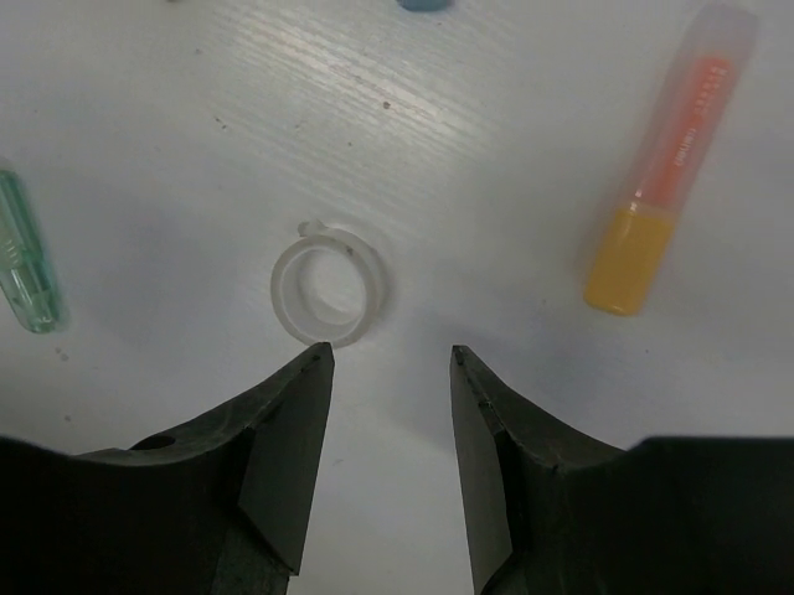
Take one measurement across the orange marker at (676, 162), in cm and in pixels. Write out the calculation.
True span ≈ 2.2 cm
Opposite edges: (643, 148), (698, 171)
Span in pixels = √((698 − 643)² + (171 − 148)²) = 60 px
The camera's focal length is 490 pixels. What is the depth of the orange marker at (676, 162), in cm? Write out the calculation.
Distance = focal length × true span / span in pixels = 490 × 2.2 / 60 = 18.0 cm
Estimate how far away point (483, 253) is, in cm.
21.6
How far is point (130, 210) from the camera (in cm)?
23.6
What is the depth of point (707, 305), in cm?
20.8
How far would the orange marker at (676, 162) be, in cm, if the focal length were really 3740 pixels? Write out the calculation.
Distance = focal length × true span / span in pixels = 3740 × 2.2 / 60 = 137.1 cm
